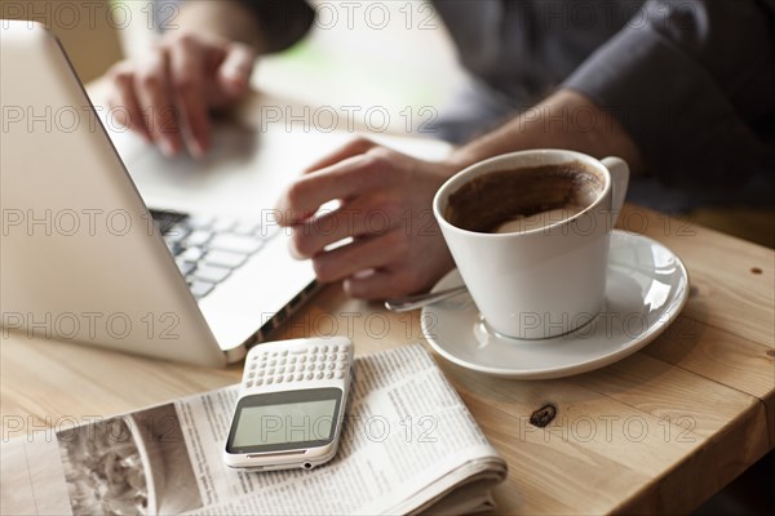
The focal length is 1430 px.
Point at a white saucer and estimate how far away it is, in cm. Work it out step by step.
Pixel: (585, 347)
Edges: (438, 352), (686, 288)
Size in pixels = √((686 − 438)² + (352 − 288)²) = 256 px
True size ≈ 14.5 cm
Distance from the camera = focal length × true size / size in pixels = 1430 × 14.5 / 256 = 81.0 cm
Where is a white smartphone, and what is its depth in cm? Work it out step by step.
Pixel: (291, 404)
Edges: (249, 467), (333, 337)
Size in pixels = √((333 − 249)² + (467 − 337)²) = 155 px
True size ≈ 8.4 cm
Distance from the camera = focal length × true size / size in pixels = 1430 × 8.4 / 155 = 77.5 cm
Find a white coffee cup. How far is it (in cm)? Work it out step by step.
Pixel: (541, 250)
Edges: (495, 330), (585, 155)
Size in pixels = √((585 − 495)² + (330 − 155)²) = 197 px
True size ≈ 10.9 cm
Distance from the camera = focal length × true size / size in pixels = 1430 × 10.9 / 197 = 79.1 cm
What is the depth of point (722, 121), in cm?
101.1
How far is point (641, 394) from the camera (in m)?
0.768
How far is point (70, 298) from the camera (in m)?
0.859
